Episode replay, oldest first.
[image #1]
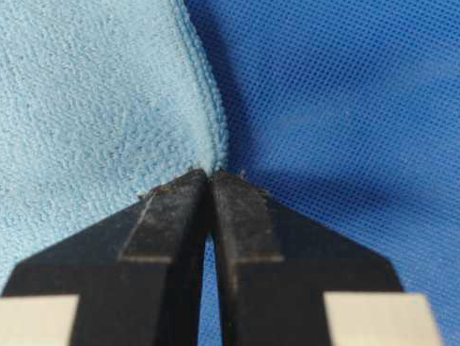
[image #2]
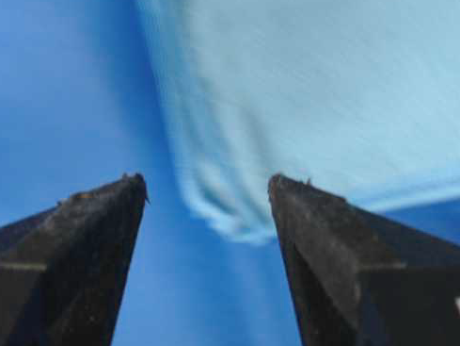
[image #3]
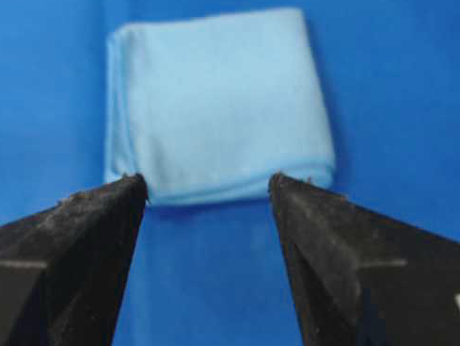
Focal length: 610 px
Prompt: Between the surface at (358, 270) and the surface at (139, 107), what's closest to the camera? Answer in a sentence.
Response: The surface at (358, 270) and the surface at (139, 107) differ in depth, and the closer of them is the surface at (358, 270).

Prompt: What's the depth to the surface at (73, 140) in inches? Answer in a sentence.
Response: The z-distance from the camera to the surface at (73, 140) is 16.7 inches.

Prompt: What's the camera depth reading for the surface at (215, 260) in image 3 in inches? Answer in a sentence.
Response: The camera's distance to the surface at (215, 260) in image 3 comes out to 14.7 inches.

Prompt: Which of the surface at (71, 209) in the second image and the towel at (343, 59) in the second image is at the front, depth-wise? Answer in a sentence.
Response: Between the surface at (71, 209) in the second image and the towel at (343, 59) in the second image, the one closer to the camera is the surface at (71, 209) in the second image.

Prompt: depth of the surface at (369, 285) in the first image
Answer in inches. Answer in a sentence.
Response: As far as I can tell, the surface at (369, 285) in the first image is 3.2 inches from the camera.

